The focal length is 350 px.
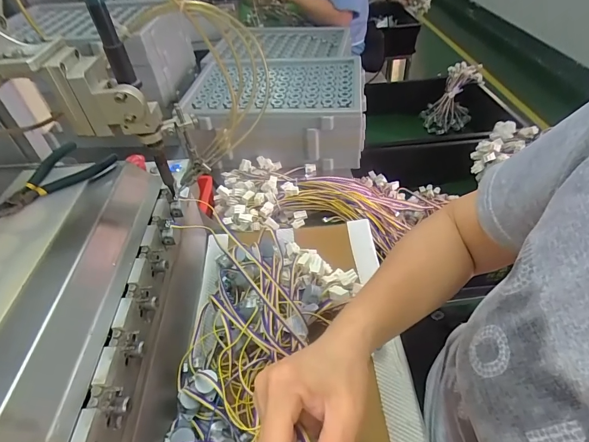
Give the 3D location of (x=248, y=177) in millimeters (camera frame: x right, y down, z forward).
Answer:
(-95, -91, 734)

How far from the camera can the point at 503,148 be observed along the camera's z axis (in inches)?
37.79

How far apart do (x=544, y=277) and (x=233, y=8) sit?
125.9 cm

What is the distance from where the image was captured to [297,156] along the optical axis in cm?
81.1

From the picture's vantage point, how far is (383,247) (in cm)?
62.7

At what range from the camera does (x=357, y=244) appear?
535 millimetres

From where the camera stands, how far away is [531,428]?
0.195m

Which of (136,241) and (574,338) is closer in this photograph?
(574,338)

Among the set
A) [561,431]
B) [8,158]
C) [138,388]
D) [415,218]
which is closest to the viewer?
[561,431]

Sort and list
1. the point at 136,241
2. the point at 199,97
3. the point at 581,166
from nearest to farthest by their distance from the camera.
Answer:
the point at 581,166
the point at 136,241
the point at 199,97

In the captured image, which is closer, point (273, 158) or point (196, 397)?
point (196, 397)

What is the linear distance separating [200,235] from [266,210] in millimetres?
119

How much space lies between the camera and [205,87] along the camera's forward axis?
2.712ft

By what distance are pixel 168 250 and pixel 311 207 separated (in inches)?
12.51

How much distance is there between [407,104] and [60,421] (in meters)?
1.449

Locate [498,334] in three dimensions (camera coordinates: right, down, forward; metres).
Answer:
(0.130, 0.073, 0.225)

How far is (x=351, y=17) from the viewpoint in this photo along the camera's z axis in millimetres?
1261

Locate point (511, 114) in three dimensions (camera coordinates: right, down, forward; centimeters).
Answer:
(89.5, -44.1, 145.2)

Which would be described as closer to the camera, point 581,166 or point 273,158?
point 581,166

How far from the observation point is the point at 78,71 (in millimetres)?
294

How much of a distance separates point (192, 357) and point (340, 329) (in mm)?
237

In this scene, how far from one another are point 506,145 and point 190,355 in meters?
0.973

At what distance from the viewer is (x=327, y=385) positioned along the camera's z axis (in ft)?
0.704
